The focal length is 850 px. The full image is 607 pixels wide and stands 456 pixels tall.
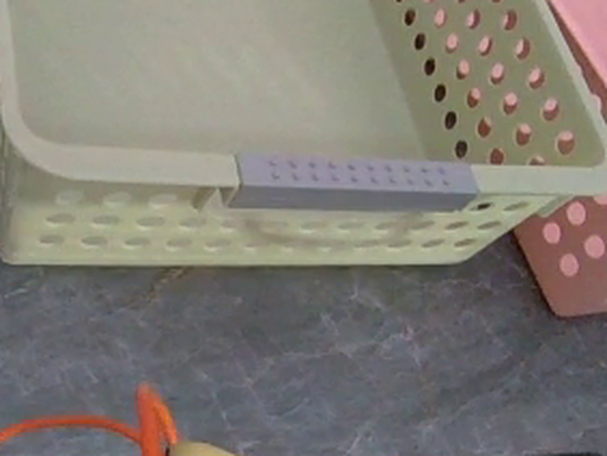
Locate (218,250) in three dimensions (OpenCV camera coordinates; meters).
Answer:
(-0.030, 0.008, 0.299)

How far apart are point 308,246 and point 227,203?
0.072m

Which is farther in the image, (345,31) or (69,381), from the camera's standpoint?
(345,31)

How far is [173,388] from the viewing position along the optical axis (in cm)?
28.6

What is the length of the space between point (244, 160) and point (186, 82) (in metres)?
0.126

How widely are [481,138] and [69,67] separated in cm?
16.9

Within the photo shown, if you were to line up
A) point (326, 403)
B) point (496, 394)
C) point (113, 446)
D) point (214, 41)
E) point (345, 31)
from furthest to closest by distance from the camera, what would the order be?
point (345, 31)
point (214, 41)
point (496, 394)
point (326, 403)
point (113, 446)

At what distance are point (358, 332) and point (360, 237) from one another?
0.041 m

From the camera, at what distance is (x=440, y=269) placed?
36.5 centimetres

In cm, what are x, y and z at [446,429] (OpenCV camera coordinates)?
(5.1, 7.3, 32.7)

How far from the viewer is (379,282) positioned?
0.348 metres

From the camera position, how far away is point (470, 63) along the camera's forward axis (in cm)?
36.9

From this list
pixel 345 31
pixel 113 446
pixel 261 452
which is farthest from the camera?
pixel 345 31

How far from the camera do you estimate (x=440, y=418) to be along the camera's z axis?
0.328m

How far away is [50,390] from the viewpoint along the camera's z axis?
0.873 ft

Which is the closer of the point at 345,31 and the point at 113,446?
the point at 113,446

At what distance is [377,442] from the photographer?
0.311 metres

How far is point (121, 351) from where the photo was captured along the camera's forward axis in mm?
284

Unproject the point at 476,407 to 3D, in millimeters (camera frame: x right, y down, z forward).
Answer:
(63, 67, 338)

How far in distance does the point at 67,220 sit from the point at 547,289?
0.211m

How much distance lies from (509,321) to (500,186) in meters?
0.107

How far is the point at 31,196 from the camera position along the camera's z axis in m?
0.236

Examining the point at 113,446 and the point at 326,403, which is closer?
the point at 113,446
